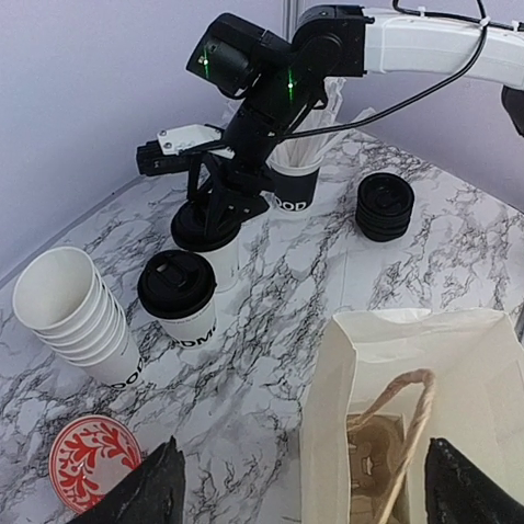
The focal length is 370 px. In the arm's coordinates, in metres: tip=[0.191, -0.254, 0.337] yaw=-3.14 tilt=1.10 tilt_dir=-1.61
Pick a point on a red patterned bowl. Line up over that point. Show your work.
Red patterned bowl: pixel (94, 452)
Where the gripper would land: (284, 505)
Gap right in the image ≈ -0.223 m
Gap up in the image ≈ 0.038 m
Image right, in the arm's axes = (cos(yaw), sin(yaw)) = (cos(-3.14), sin(-3.14)) = (-1.000, -0.002)
Image up, in the arm's axes = (-sin(yaw), cos(yaw)) = (0.002, -1.000)
Move = gap right · image right + gap up · image up = -0.223 · (-1.000, -0.002) + 0.038 · (0.002, -1.000) = (0.223, -0.038) m
New position = tip + move = (0.191, -0.254) + (0.223, -0.038) = (0.414, -0.292) m
Length of the move = √(0.223² + (-0.038)²) = 0.226 m
Lined up before moving (within 0.02 m)? 0.226 ≥ 0.02, so no
